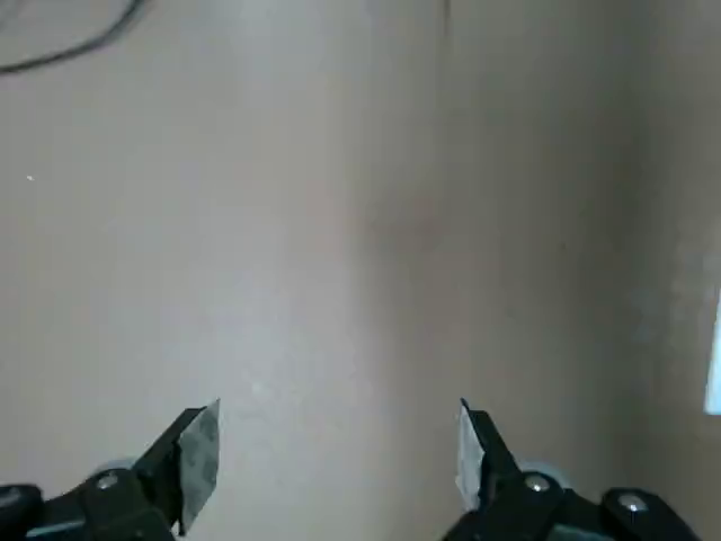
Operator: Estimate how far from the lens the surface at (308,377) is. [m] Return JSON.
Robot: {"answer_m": 0.464}
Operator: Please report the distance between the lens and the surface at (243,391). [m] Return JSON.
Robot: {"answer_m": 0.464}
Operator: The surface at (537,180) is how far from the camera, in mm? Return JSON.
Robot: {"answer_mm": 449}
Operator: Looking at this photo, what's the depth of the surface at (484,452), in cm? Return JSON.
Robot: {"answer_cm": 11.2}
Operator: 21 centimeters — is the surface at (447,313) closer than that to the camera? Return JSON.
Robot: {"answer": false}
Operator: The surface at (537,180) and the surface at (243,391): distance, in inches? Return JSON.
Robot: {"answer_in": 14.9}
